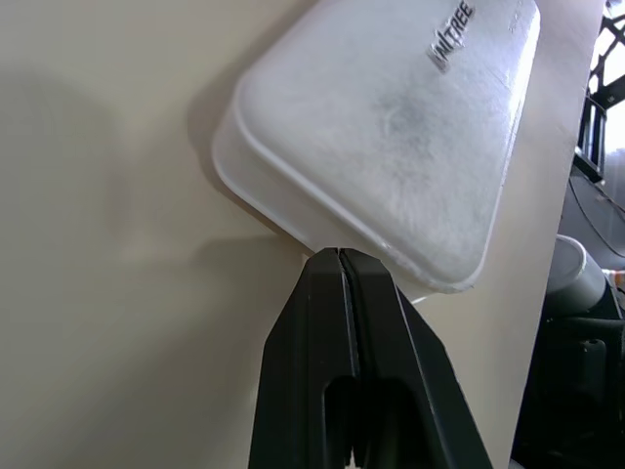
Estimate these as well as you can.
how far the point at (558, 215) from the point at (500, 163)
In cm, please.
Estimated: 11.2cm.
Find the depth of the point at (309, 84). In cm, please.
Around 9.8cm.
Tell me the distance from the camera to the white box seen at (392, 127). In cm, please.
It's 10.5cm away.
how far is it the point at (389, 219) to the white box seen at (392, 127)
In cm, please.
~2.7cm
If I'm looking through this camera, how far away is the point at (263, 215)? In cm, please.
The point at (263, 215) sits about 11.7cm away.
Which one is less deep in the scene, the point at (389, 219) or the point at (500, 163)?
It's the point at (389, 219).
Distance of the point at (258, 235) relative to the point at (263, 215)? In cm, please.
Roughly 0.7cm in a straight line.
